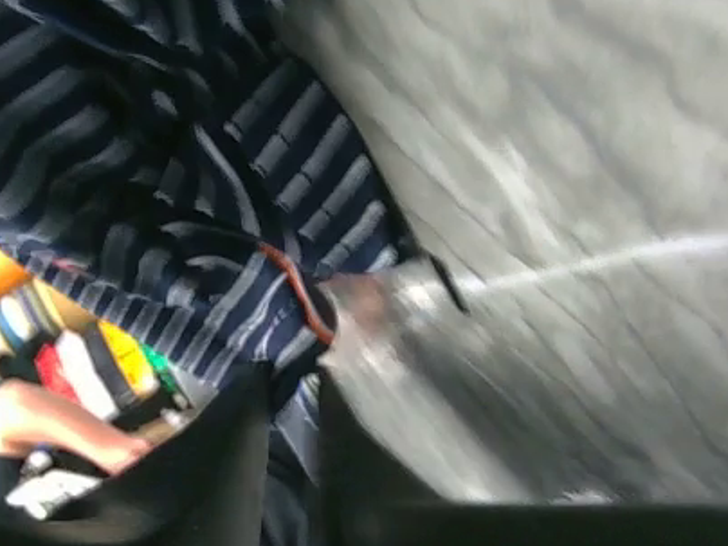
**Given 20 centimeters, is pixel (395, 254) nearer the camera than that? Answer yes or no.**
yes

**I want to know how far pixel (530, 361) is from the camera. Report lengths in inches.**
3.9

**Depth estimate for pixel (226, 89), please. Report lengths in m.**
0.109

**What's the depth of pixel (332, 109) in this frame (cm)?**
11.1

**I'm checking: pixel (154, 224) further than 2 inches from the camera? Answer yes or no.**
yes

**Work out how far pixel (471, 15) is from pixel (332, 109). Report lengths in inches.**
1.7

